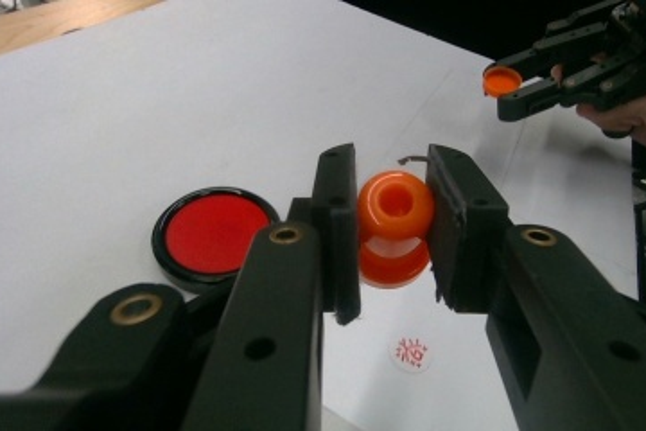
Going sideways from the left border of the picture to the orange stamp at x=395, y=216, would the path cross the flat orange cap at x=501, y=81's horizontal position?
no
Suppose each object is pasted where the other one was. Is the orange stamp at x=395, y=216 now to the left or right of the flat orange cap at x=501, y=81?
right
